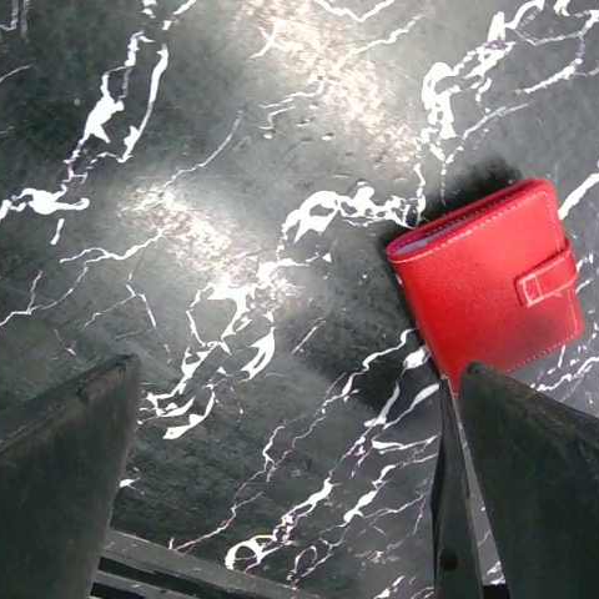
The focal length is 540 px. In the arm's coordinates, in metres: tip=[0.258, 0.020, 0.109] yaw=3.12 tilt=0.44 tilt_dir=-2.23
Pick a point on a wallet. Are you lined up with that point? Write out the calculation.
Wallet: at (482, 262)
Spot straight below the gripper: (239, 237)
Error right in the picture ≈ 0.105 m
Error up in the picture ≈ -0.014 m
Picture right, in the arm's axes = (cos(yaw), sin(yaw)) = (cos(3.12), sin(3.12)) = (-1.000, 0.022)
Picture up, in the arm's axes = (-sin(yaw), cos(yaw)) = (-0.022, -1.000)
Move = error right × picture right + error up × picture up = 0.105 × (-1.000, 0.022) + (-0.014) × (-0.022, -1.000) = (-0.105, 0.016) m
Target = tip + move = (0.258, 0.020) + (-0.105, 0.016) = (0.153, 0.036) m
Length of the move = √((-0.105)² + 0.016²) = 0.106 m
Lined up (within 0.02 m)? 0.106 ≥ 0.02, so no
